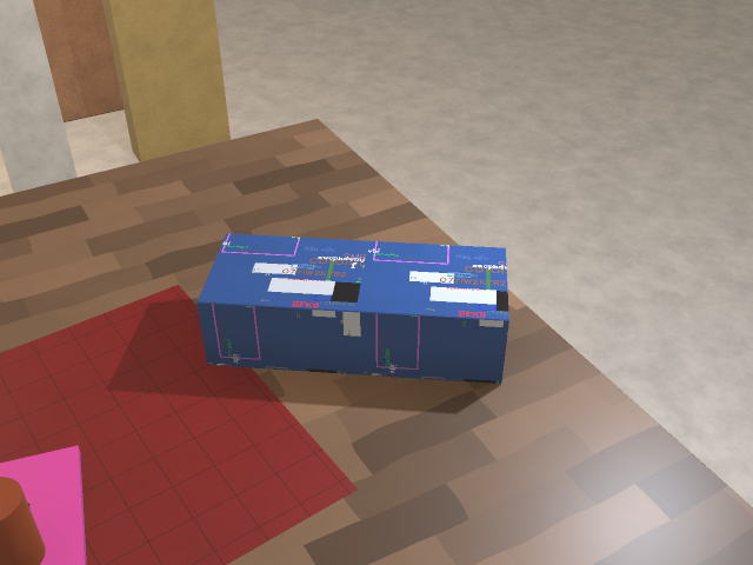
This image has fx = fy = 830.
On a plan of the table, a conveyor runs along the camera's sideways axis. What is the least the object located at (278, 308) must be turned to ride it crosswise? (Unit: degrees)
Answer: 84 degrees
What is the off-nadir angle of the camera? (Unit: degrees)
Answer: 53 degrees
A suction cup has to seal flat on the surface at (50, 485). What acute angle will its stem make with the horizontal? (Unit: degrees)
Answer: 90 degrees
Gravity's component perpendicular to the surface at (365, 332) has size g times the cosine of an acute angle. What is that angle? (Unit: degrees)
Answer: 90 degrees
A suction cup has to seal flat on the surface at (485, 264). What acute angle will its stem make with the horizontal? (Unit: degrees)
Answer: 90 degrees
